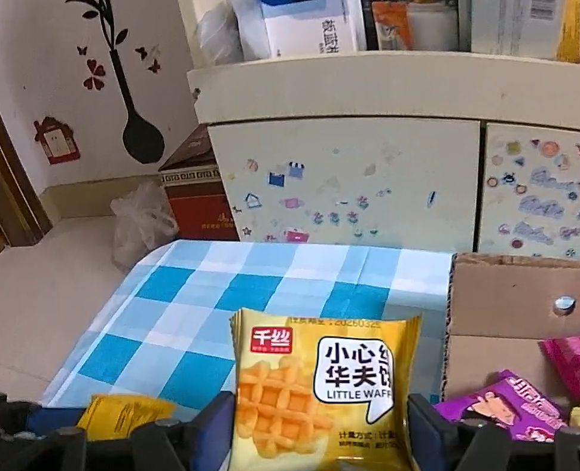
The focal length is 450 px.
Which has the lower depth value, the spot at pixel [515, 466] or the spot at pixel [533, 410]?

The spot at pixel [515, 466]

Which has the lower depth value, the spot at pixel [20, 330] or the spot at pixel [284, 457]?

The spot at pixel [284, 457]

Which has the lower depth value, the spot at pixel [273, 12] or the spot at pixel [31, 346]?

The spot at pixel [273, 12]

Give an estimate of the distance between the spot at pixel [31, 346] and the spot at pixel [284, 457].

About 973 millimetres

